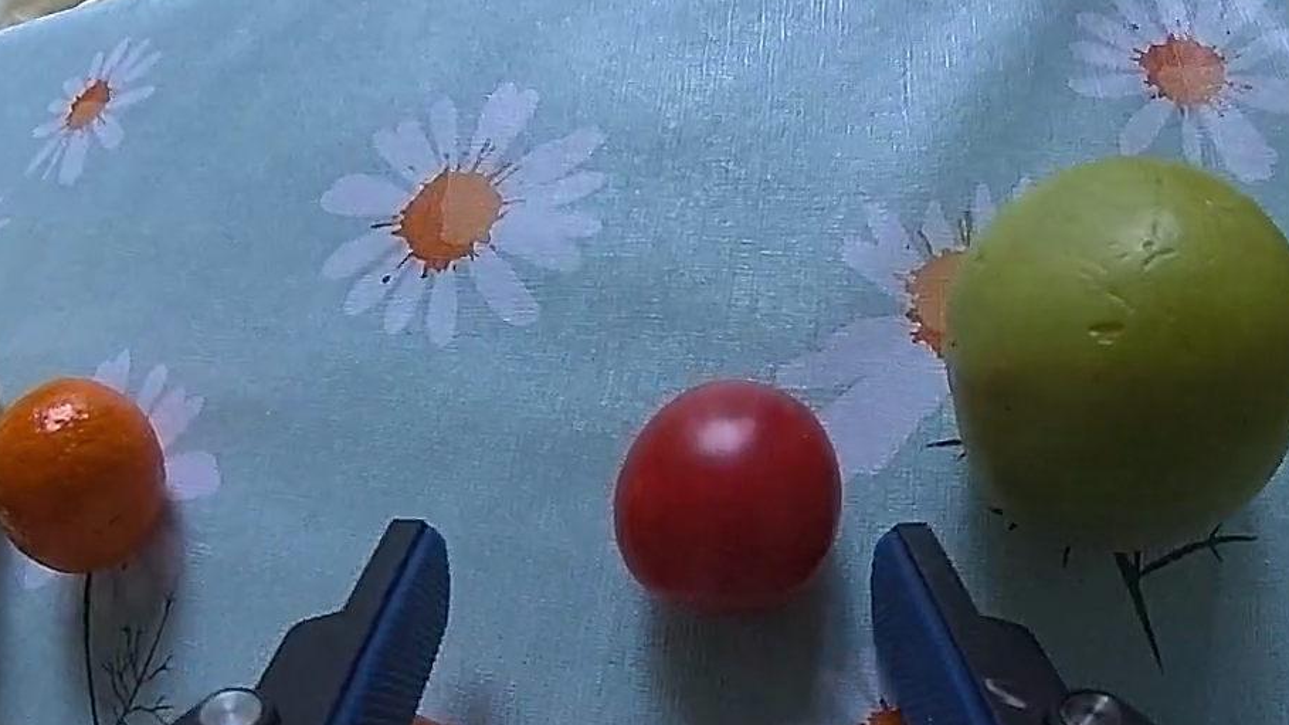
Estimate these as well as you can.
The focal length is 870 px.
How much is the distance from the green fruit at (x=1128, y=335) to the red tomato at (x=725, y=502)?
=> 5.4 cm
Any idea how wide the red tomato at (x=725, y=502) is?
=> 3.1 cm
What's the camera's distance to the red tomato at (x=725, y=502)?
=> 11.0 cm
